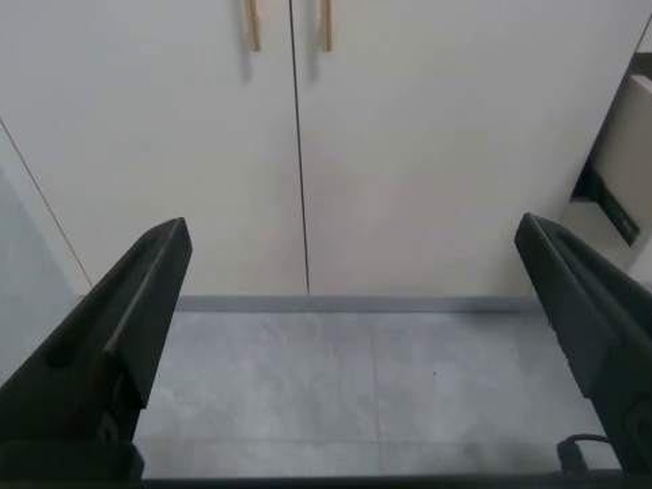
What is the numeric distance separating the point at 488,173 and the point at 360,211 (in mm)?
188

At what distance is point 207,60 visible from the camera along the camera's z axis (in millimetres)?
508

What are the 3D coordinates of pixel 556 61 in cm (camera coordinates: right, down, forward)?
(26.5, -21.1, 51.0)

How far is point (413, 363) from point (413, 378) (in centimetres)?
3.1

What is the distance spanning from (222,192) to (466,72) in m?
0.361

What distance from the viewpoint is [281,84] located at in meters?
0.528

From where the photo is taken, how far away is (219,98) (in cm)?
54.0

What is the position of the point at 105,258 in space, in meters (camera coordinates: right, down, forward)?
(-0.373, 0.024, 0.738)

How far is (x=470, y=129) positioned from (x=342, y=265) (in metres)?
0.303

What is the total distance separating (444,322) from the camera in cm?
89.8

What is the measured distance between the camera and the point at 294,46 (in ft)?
1.635

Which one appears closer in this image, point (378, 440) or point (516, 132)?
point (516, 132)

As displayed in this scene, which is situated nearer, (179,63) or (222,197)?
(179,63)

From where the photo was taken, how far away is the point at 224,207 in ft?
2.169

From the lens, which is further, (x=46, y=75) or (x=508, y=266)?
(x=508, y=266)

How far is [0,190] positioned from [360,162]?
1.654 ft

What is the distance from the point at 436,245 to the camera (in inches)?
28.30

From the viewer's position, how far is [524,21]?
1.572 feet

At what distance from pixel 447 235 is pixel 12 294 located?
661 mm

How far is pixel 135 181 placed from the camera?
62.6 centimetres

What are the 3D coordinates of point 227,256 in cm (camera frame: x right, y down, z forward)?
(-16.5, 1.9, 73.5)
